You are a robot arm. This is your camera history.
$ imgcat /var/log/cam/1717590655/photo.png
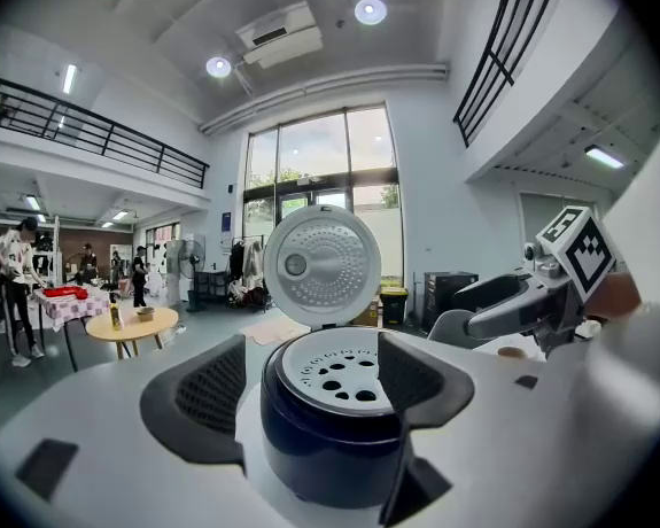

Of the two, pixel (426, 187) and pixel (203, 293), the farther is pixel (203, 293).
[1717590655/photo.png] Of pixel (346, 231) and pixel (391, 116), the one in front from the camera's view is pixel (346, 231).
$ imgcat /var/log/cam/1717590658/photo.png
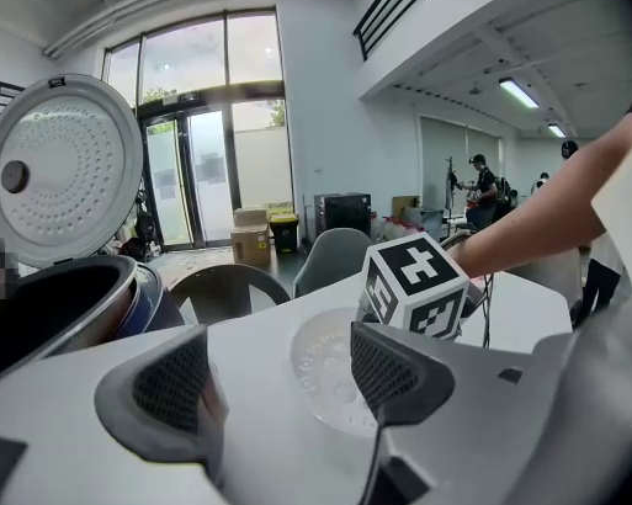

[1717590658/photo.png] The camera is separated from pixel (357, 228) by 8.1 feet.
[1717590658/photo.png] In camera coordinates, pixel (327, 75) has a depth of 8.1 feet.
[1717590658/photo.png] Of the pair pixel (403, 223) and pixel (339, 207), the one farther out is pixel (403, 223).
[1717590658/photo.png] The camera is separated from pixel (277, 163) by 10.0 feet.
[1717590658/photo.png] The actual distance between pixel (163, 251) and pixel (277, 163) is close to 9.4 feet.
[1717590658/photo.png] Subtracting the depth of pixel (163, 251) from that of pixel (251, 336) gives -8.5 feet.
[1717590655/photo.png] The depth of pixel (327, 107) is 11.4 feet.
